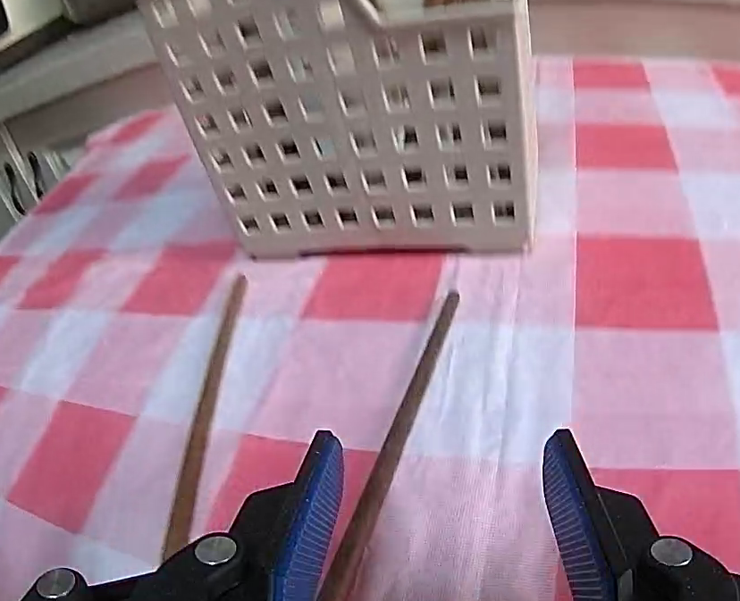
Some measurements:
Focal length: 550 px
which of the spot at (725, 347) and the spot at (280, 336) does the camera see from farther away spot at (280, 336)
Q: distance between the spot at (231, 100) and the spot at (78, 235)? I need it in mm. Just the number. 224
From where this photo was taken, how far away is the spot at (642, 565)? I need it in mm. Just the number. 70
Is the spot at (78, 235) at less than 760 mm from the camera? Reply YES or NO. YES
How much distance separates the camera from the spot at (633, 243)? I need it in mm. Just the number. 219
